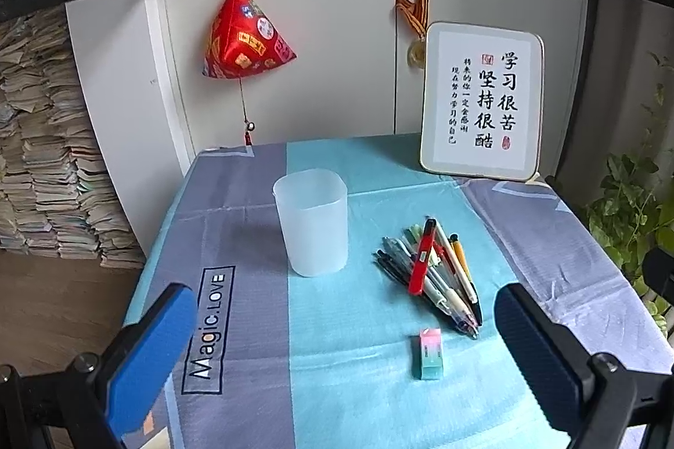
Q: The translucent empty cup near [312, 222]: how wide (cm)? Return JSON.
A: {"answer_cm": 6.9}
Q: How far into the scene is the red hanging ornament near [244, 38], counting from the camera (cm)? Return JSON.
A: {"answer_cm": 60.8}
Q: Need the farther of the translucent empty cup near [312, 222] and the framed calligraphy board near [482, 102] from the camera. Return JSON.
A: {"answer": "framed calligraphy board"}
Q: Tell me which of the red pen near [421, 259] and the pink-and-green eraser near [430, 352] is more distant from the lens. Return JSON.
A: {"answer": "red pen"}
